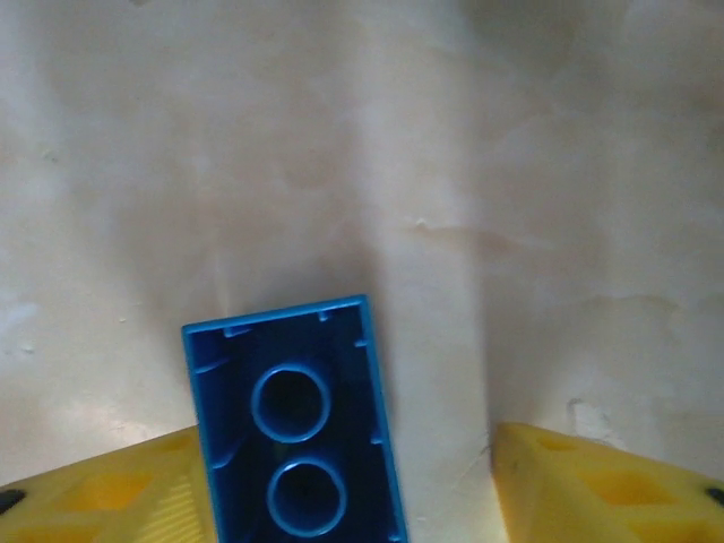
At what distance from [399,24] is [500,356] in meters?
0.075

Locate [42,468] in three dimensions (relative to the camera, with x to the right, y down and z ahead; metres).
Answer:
(-0.071, 0.043, 0.098)

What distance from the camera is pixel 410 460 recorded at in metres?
0.094

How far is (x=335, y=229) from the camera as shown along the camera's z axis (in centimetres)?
9.6

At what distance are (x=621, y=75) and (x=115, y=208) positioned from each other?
114 millimetres

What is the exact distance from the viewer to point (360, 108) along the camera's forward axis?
0.097 meters

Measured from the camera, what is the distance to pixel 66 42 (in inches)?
3.95

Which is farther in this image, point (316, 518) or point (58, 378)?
point (58, 378)

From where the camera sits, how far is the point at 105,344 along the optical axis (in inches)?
3.87

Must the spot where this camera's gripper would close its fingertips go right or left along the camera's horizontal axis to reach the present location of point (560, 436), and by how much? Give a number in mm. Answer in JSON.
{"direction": "right", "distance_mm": 36}

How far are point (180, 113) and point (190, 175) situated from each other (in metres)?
0.014

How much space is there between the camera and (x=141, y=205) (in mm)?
99

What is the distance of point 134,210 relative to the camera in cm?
9.9

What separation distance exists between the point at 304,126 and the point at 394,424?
2.65 inches

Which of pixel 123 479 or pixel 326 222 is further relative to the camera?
pixel 326 222

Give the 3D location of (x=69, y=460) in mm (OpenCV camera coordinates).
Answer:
(-65, 41, 98)

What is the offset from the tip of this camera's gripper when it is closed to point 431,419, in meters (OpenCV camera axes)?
(0.014, -0.005, 0.001)

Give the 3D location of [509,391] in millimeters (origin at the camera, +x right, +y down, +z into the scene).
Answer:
(31, 24, 94)

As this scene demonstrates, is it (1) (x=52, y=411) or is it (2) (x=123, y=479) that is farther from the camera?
(1) (x=52, y=411)

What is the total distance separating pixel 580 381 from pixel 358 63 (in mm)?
83

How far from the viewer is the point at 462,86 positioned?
3.77 inches

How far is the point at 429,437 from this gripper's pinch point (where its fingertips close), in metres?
0.014

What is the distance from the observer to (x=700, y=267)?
9.2 centimetres
